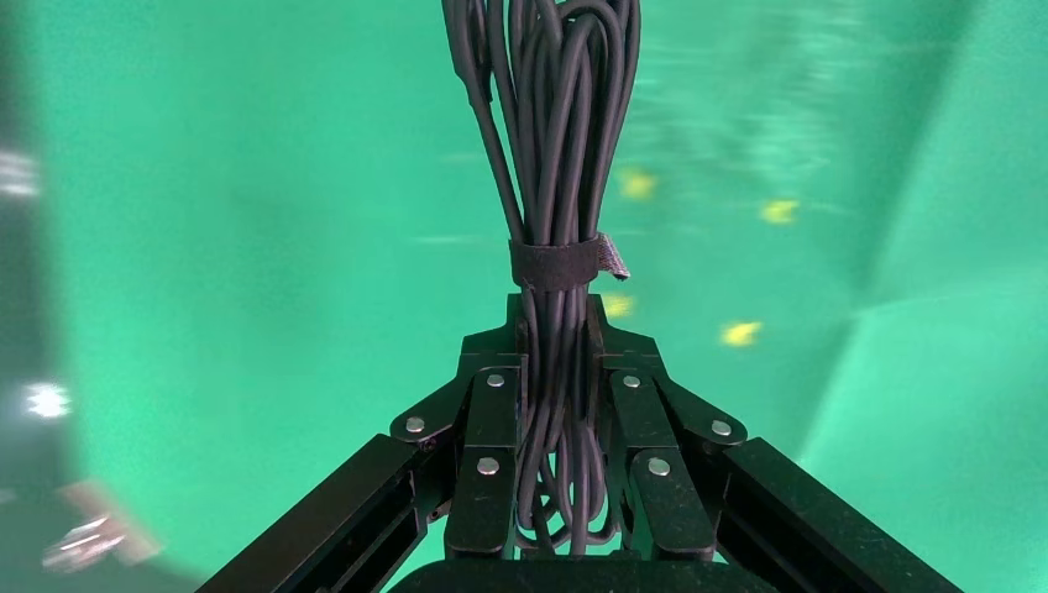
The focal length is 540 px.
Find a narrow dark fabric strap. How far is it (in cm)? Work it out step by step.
Position in the image: (562, 262)
Edge pixels: (567, 244), (572, 288)
Size in pixels = sqrt((572 - 567)^2 + (288 - 244)^2) = 44 px
Actual size: about 1.1 cm
Depth = focal length * actual size / size in pixels = 540 * 1.1 / 44 = 13.5 cm
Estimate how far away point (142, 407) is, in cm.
36.2
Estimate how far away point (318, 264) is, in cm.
29.8
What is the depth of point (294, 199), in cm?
28.7
